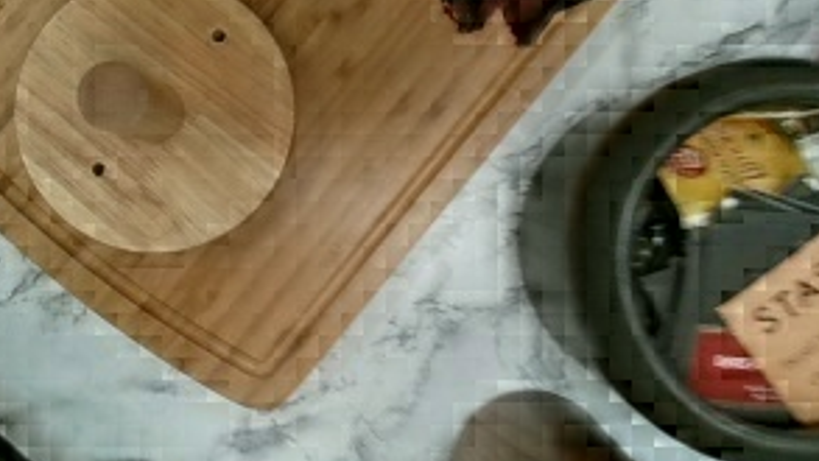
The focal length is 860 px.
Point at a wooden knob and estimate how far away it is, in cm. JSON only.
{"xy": [155, 88], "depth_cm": 38.9}
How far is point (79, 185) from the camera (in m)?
0.438
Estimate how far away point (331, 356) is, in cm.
47.2
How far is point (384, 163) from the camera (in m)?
0.457
